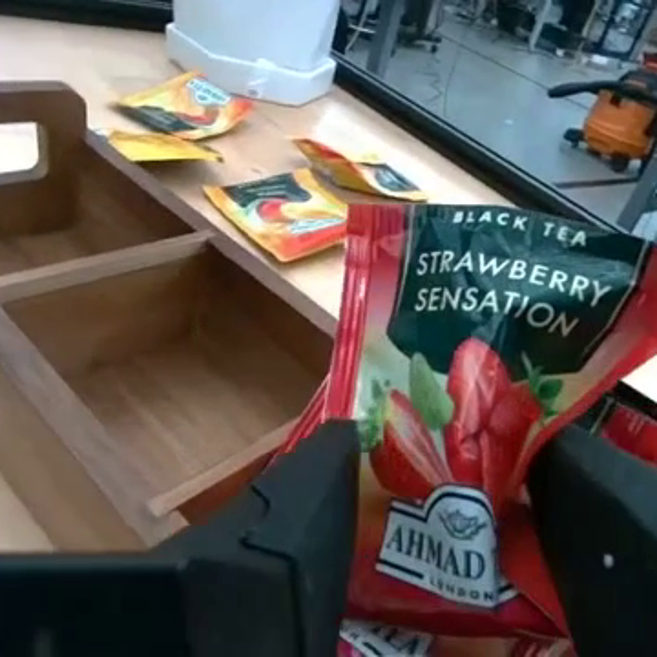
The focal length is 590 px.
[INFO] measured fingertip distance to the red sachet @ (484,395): 2.2 cm
